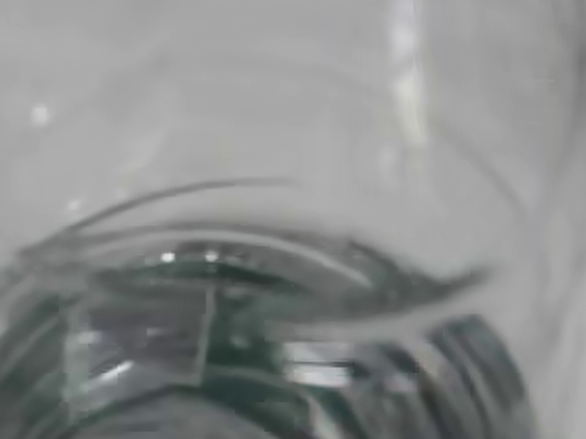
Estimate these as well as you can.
What's the camera's distance to the point at (425, 103)?
0.331 meters
Depth to the point at (81, 230), please.
0.250 meters
whether the point at (480, 379) is farther from the viewer than the point at (180, 83)
Reply YES or NO.
NO
